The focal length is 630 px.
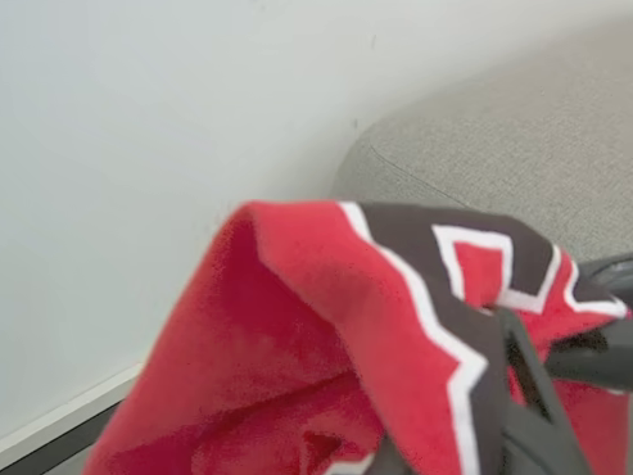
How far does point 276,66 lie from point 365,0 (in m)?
0.131

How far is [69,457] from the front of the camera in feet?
2.409

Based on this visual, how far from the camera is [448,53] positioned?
842 millimetres

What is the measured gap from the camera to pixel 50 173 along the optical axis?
597 millimetres

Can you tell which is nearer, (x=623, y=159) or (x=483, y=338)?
(x=483, y=338)

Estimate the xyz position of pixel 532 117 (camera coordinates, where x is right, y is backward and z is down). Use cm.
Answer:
(20.5, -58.0, -11.7)

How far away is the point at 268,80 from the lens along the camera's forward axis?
690mm

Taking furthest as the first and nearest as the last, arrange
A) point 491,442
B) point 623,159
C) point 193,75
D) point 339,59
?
point 339,59 → point 193,75 → point 623,159 → point 491,442

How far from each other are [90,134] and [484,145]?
0.345 m

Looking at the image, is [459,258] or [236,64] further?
[236,64]

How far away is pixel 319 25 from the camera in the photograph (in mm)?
696

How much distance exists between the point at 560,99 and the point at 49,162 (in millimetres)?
466

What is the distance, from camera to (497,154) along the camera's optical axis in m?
0.551

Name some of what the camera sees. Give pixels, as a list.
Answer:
- cloth (240, 430)

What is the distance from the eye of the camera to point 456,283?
0.091m

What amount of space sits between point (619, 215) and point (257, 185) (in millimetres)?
412

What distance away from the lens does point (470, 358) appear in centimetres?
7.8

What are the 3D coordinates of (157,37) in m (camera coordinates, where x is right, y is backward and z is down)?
(-0.134, -0.600, -0.174)
